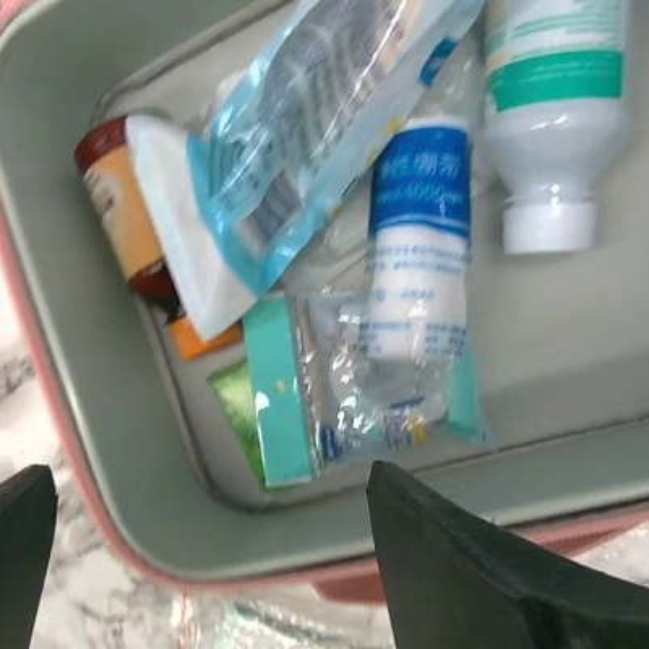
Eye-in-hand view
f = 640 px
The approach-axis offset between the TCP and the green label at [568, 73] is 11.8 cm.
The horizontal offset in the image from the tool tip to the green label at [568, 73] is 10.9 cm right.
